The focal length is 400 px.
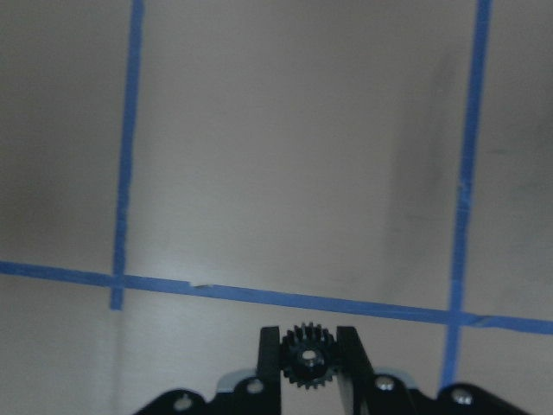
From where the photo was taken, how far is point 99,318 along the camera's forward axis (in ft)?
0.95

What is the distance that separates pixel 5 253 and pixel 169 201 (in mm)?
130

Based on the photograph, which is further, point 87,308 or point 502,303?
point 87,308

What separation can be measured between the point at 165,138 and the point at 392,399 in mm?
229

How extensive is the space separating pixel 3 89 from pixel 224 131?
0.541 feet

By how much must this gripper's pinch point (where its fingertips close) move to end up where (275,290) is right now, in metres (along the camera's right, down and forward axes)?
(-0.014, 0.000, 0.119)

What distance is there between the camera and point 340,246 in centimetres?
27.5

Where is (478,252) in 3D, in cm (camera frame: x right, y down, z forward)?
(13.4, 3.0, 26.8)

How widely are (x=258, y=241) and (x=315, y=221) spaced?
0.04 m

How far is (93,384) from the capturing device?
0.960 feet

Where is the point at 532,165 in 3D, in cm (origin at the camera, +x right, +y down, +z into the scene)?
(16.7, -2.8, 26.3)

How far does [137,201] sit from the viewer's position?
0.28 m

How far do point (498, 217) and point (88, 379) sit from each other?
31.0 centimetres

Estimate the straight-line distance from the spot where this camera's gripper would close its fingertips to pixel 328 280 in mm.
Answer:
119

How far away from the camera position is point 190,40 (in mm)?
276

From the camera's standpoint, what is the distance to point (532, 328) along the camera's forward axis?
0.27 m

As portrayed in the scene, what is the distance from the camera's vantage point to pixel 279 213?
0.909 ft

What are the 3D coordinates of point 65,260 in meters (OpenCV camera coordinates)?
(-0.154, 0.038, 0.290)

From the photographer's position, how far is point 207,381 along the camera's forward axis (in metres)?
0.29

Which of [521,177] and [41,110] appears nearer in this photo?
[521,177]

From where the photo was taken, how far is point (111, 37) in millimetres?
280

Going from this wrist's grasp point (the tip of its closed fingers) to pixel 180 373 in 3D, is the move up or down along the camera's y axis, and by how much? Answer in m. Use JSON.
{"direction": "down", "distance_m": 0.061}

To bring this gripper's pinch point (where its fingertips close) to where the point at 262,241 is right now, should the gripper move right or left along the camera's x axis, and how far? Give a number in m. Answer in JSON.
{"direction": "left", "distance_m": 0.023}

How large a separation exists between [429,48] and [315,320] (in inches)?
7.77
